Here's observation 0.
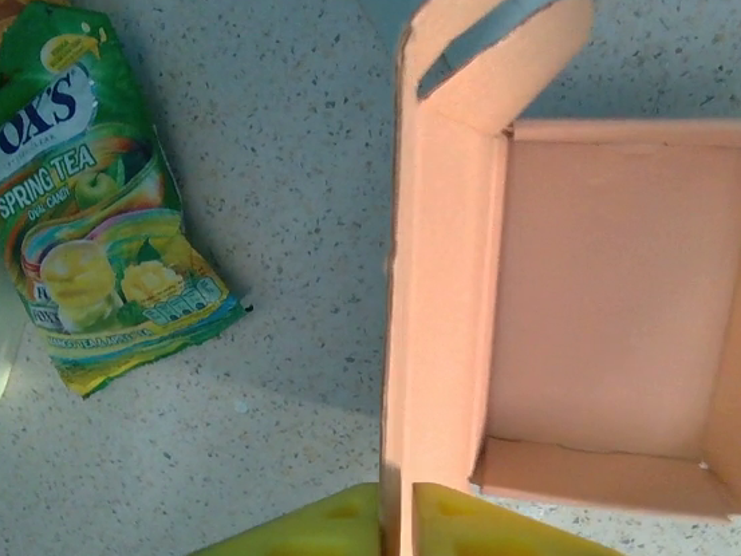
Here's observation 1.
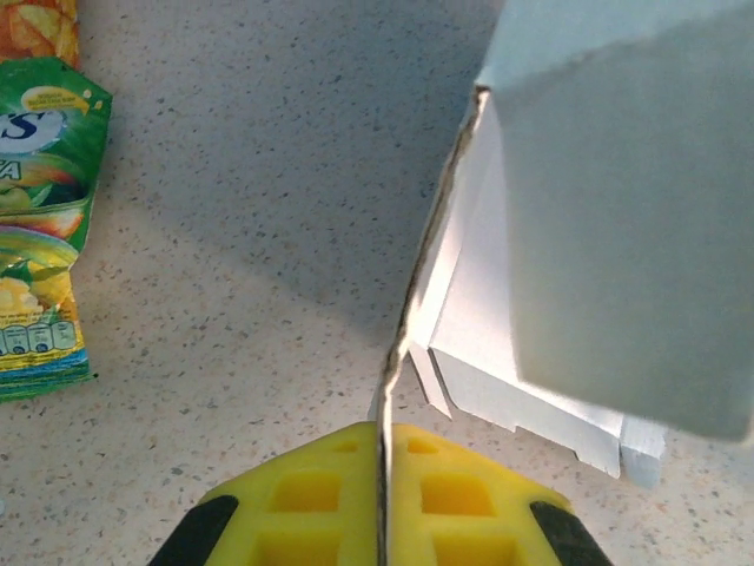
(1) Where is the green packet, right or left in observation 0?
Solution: Left.
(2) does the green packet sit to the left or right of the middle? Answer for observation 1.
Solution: Left.
